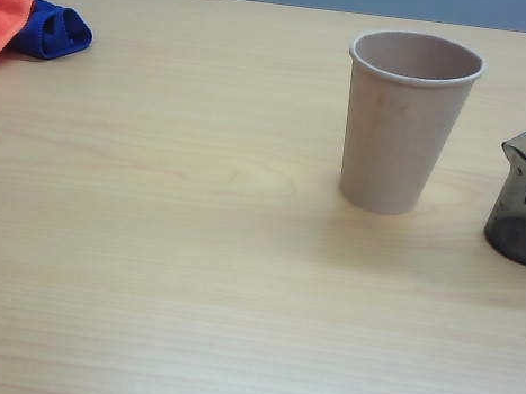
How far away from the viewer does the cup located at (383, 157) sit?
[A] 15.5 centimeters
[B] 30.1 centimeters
B
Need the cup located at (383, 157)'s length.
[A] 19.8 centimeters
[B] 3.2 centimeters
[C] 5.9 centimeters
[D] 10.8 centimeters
D
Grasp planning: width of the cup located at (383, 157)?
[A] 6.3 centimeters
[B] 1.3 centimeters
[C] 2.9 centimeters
A
